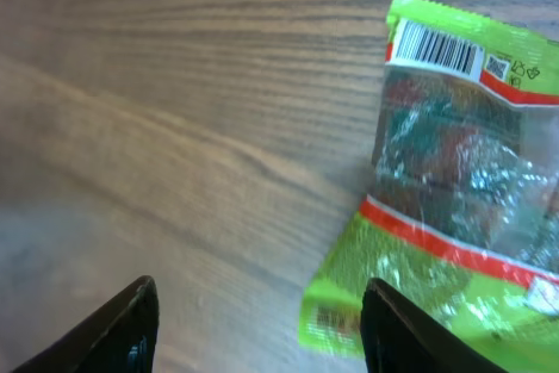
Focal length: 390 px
- how far is the packet away from the gripper tips
No need to be exact.
- 11 centimeters
